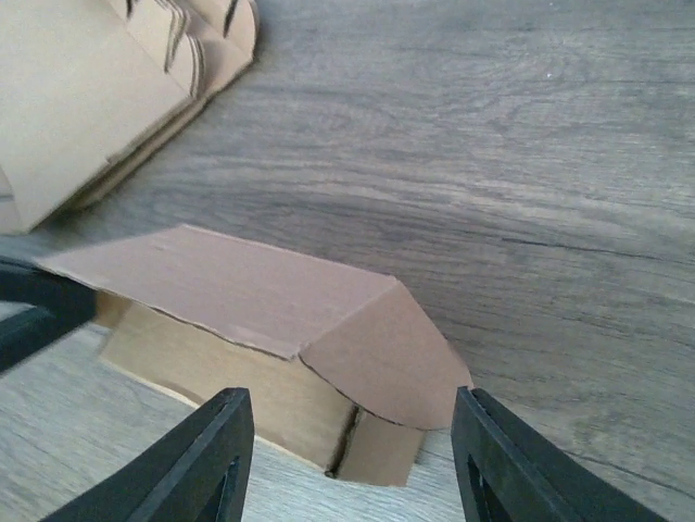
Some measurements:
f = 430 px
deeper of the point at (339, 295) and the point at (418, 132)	point at (418, 132)
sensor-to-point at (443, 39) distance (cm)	31
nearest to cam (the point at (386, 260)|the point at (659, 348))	point at (659, 348)
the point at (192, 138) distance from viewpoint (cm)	36
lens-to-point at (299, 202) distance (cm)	30
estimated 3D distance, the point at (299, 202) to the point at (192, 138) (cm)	13
